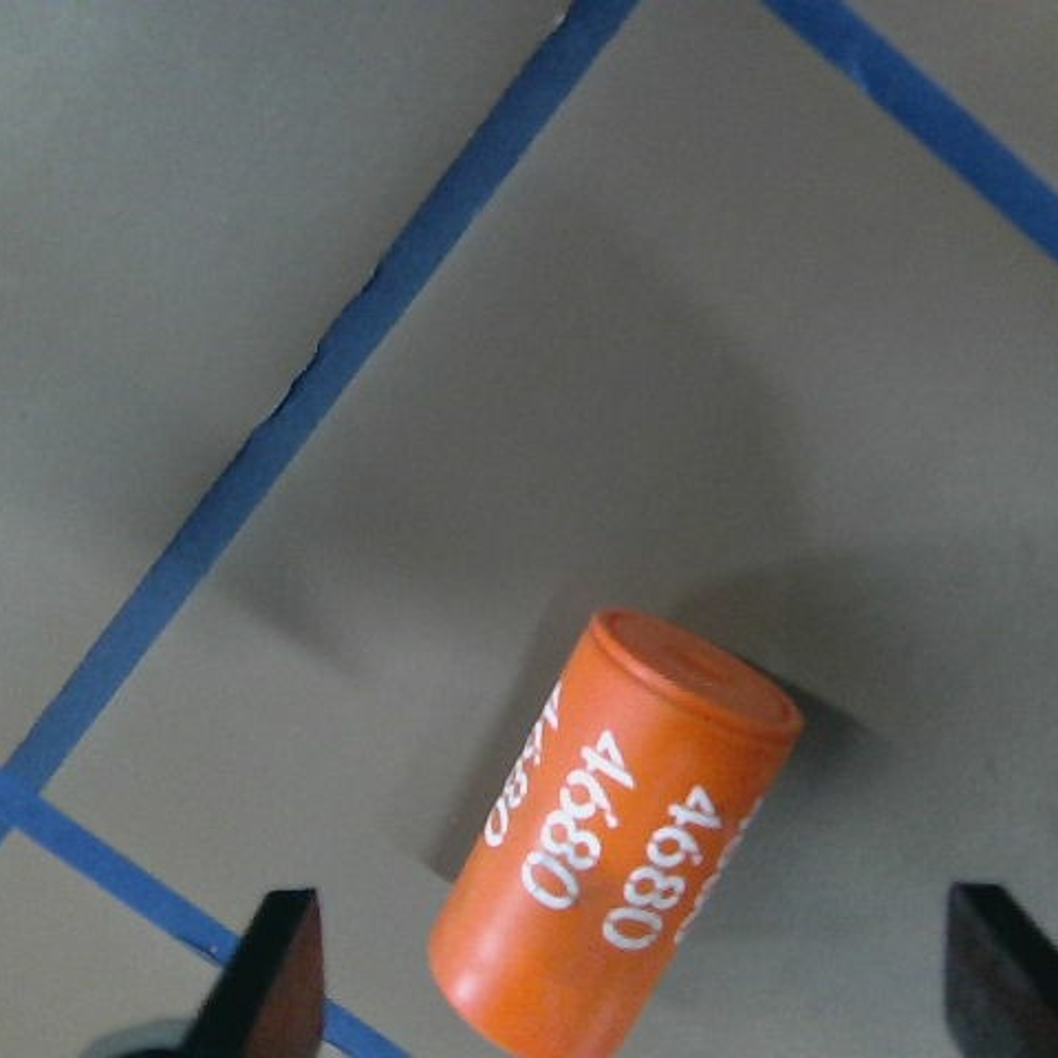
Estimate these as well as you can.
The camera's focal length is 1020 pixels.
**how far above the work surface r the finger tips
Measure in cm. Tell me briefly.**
The tips are 6.6 cm up.

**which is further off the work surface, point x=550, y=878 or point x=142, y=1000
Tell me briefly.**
Point x=550, y=878 is higher.

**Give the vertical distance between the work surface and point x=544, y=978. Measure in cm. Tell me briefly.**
It's 4.2 cm up.

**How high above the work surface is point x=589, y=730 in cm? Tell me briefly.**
Its height is 3.6 cm.

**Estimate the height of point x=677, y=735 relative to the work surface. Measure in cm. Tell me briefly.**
It's 4.2 cm up.

